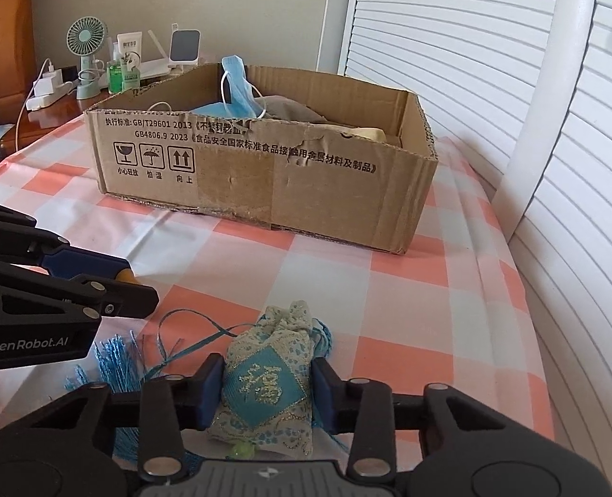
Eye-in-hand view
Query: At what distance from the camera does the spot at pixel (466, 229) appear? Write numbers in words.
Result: twenty-nine centimetres
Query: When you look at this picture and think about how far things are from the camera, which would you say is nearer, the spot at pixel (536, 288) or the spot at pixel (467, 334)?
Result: the spot at pixel (467, 334)
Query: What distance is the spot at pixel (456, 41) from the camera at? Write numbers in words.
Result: forty-six centimetres
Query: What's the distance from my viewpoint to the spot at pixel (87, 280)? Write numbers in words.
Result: thirteen centimetres
